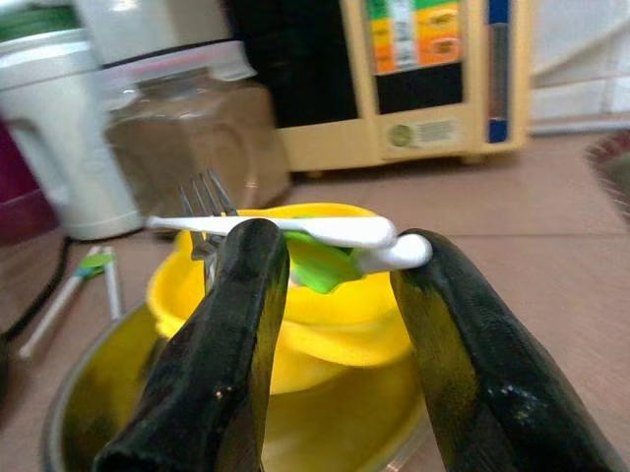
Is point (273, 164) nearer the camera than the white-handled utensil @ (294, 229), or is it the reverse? white-handled utensil @ (294, 229)
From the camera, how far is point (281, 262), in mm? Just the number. 86
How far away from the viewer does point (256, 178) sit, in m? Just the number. 0.329
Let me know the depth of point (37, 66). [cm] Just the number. 31.5
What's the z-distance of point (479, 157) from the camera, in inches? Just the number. 14.3
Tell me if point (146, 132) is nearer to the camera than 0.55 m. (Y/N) Y
